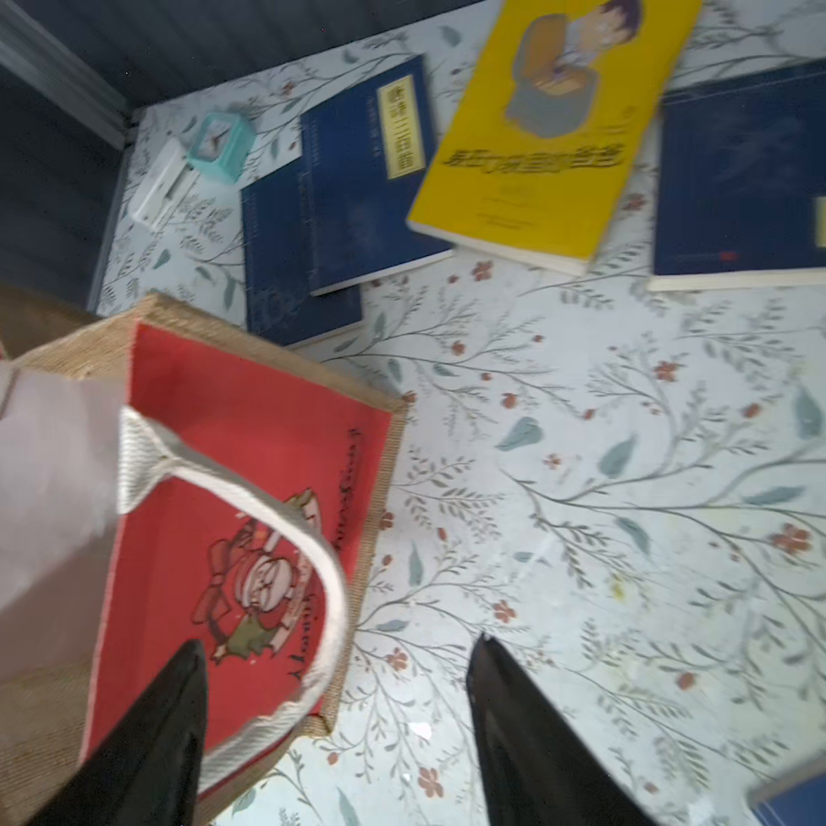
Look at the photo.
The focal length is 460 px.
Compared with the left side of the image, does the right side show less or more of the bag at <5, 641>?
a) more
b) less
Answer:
b
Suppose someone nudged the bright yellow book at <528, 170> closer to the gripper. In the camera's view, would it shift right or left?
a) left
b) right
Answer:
a
